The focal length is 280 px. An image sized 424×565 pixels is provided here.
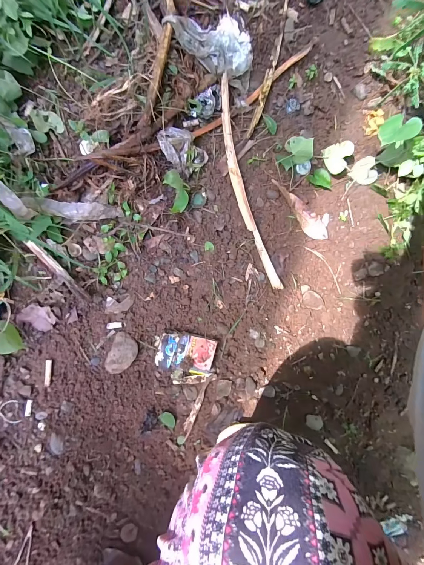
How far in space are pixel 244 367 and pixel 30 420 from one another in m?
0.35

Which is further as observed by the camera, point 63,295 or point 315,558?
point 63,295

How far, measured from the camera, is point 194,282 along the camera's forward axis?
0.48 meters

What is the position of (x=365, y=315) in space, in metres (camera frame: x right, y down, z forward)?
(0.272, 0.059, 0.501)

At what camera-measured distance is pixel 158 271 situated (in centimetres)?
46.3

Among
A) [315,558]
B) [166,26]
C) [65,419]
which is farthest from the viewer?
[65,419]

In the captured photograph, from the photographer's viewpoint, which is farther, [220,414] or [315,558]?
[220,414]

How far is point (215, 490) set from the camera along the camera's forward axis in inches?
6.65

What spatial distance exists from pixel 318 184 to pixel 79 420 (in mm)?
554

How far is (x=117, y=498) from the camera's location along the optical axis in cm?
46.5

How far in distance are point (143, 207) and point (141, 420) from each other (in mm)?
342

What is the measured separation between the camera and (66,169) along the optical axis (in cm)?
43.3

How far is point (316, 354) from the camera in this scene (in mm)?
498

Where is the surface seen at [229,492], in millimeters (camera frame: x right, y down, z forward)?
(10, 122, 164)

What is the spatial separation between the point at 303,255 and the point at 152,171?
11.08 inches

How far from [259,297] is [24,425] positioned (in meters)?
0.42

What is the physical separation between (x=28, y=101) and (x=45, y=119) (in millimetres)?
31

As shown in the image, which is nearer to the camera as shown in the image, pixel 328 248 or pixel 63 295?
pixel 63 295

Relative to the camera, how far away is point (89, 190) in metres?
0.43

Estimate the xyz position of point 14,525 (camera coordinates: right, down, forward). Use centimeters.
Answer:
(-31.1, 38.4, 44.7)

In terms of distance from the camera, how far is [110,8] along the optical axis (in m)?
0.42

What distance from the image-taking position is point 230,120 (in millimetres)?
433

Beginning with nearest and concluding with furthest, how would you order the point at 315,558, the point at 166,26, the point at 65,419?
the point at 315,558
the point at 166,26
the point at 65,419
